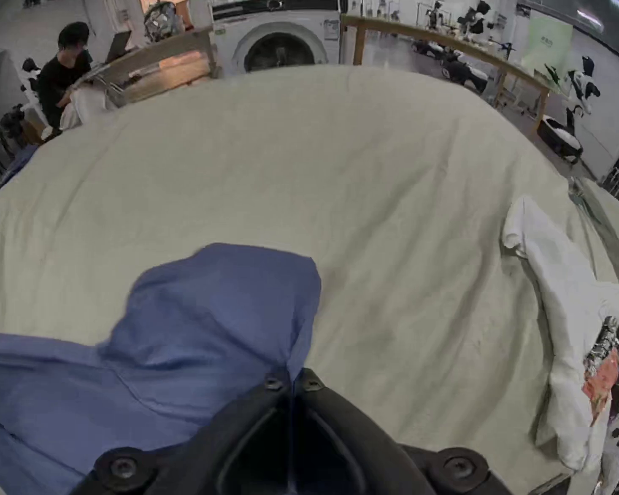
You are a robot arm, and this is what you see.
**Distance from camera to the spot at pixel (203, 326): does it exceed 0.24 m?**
no

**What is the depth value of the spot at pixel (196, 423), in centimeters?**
14.1 cm

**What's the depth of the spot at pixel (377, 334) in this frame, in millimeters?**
181 mm

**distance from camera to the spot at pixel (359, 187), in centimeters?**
27.1 cm

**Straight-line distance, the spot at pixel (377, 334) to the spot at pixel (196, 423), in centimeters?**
16.5 cm

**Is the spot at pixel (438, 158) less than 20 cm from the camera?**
no

